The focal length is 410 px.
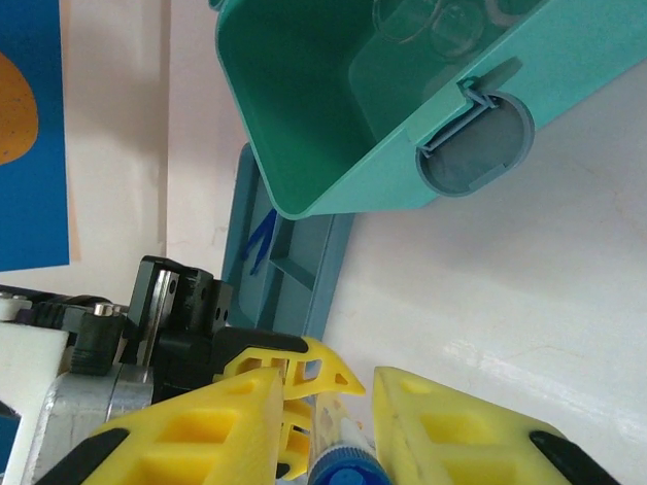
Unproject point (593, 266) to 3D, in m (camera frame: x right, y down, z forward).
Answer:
(0.154, 0.013, 0.229)

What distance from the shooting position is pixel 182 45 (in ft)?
1.86

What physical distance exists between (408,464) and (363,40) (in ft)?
1.10

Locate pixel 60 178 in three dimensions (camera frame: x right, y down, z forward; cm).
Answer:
(-38.6, -9.4, 58.8)

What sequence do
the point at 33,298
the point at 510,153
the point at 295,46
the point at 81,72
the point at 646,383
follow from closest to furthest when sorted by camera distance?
the point at 510,153 < the point at 33,298 < the point at 646,383 < the point at 295,46 < the point at 81,72

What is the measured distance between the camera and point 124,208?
660mm

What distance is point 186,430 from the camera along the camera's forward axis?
7.2 centimetres

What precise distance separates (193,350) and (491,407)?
0.424 feet

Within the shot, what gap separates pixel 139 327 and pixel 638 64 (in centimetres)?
27.5

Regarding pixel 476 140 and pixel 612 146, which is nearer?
pixel 476 140

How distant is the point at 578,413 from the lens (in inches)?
9.45

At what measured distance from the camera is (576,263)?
0.23m

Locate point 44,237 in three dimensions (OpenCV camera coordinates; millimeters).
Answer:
(-411, -8, 590)

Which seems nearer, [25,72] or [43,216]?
[25,72]

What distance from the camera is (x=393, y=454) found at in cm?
6.9

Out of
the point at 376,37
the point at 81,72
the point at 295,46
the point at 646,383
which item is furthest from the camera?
the point at 81,72

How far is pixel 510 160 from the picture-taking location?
15.8 cm

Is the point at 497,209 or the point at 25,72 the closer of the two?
the point at 497,209

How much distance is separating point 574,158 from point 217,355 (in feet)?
0.73

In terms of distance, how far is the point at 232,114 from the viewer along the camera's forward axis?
1.607ft

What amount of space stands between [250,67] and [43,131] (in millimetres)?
449

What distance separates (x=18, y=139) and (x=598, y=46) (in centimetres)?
65.4

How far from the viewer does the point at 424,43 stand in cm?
29.3
